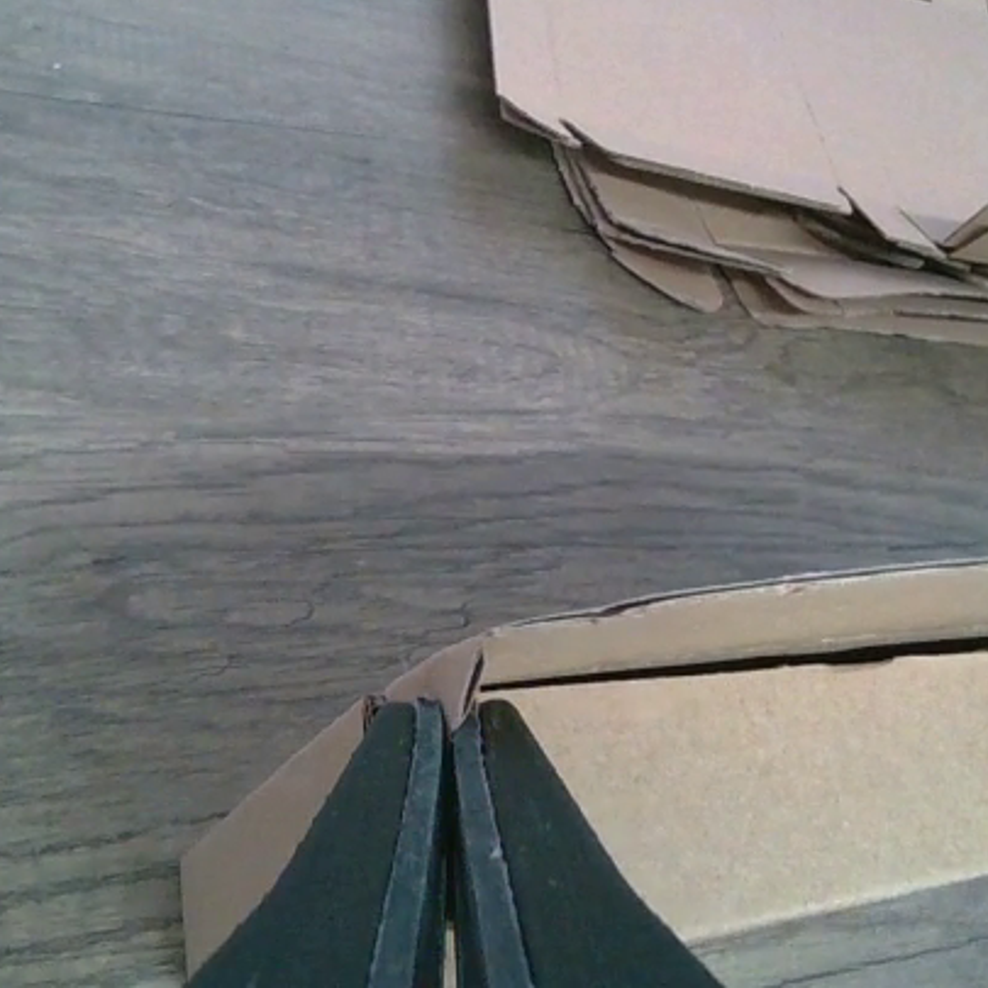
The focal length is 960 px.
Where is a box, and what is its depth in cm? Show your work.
Position in the image: (803, 745)
Opposite edges: (789, 578), (853, 903)
Span in the image = sqrt((853 - 789)^2 + (903 - 578)^2) = 331 px
Physical span ≈ 3.6 cm
Distance from the camera = focal length * physical span / span in the image = 960 * 3.6 / 331 = 10.4 cm
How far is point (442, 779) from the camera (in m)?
0.08
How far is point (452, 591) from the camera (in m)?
0.27
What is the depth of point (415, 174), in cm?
37.1
